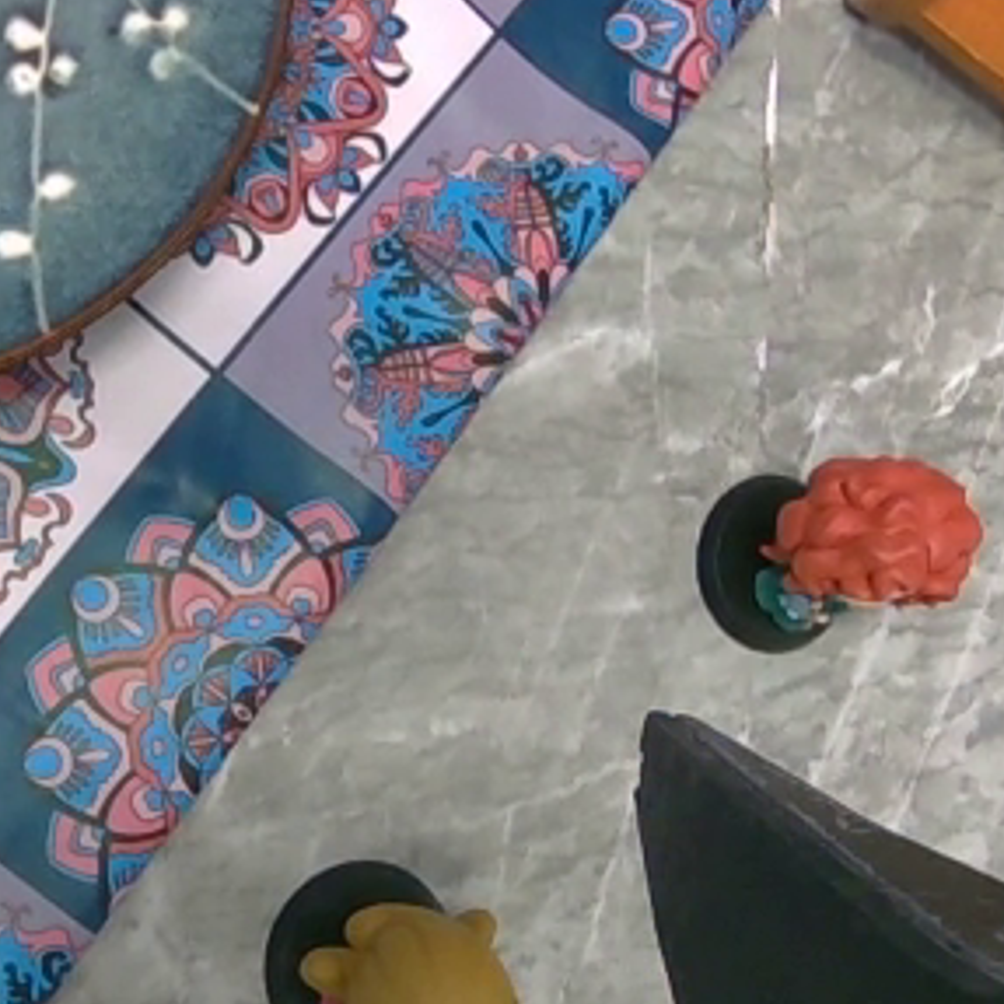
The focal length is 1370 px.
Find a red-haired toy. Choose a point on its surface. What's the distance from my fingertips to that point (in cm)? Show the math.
Where the fingertips would meet: pixel (248, 739), depth ≈ 14.9 cm
Red-haired toy: pixel (879, 529), depth ≈ 31.2 cm
Forward = object depth − fingertip depth = 31.2 − 14.9 = 16.3 cm
Right of the fingertips ≈ 13.8 cm
Down from the fingertips ≈ -2.8 cm
Distance = √(forward² + right² + down²) = √(16.3² + 13.8² + (-2.8)²) = 21.5 cm
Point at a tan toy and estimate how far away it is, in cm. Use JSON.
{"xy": [390, 984], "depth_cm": 28.0}
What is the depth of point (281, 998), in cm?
31.8
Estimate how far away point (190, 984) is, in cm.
31.5
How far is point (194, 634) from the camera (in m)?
0.313
